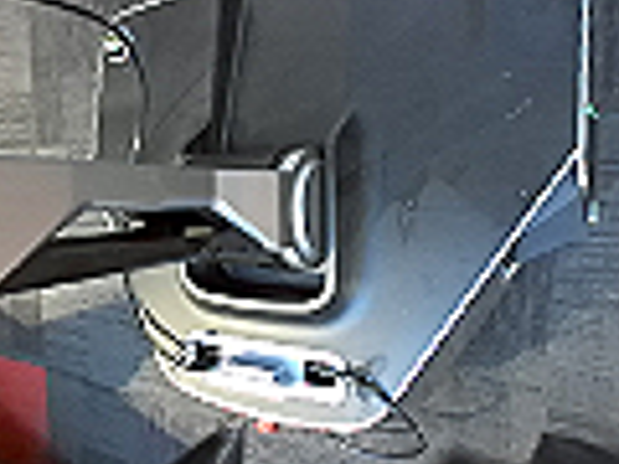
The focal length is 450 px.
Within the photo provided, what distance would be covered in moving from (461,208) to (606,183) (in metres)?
0.33

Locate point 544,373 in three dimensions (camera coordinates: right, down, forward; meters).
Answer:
(0.354, 0.214, 0.671)

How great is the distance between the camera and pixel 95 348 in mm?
1107

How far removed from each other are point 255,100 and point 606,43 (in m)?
0.49

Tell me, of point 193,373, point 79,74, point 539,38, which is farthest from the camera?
point 79,74

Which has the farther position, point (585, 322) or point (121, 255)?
point (585, 322)

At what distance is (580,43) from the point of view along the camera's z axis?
395mm

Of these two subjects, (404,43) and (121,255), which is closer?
(121,255)

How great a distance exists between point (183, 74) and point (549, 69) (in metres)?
0.45

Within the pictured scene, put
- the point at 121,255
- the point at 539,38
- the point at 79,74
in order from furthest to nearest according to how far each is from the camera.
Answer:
the point at 79,74 > the point at 539,38 > the point at 121,255

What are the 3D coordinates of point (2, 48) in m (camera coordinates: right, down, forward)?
(-0.841, -0.502, 1.237)

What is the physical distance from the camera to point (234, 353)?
0.55 m

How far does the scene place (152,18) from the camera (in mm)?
645

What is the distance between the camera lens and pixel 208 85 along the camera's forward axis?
1.935ft

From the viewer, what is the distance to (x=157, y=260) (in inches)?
12.76

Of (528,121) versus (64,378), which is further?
(64,378)

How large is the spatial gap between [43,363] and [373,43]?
1206 millimetres

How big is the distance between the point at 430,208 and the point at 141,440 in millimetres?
950

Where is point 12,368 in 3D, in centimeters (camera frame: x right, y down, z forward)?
(-84.5, 39.0, 127.9)

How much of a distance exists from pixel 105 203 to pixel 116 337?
0.91m

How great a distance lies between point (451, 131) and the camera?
44.3 cm

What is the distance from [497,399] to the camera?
2.315 ft

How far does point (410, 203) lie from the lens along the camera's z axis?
45.9 cm
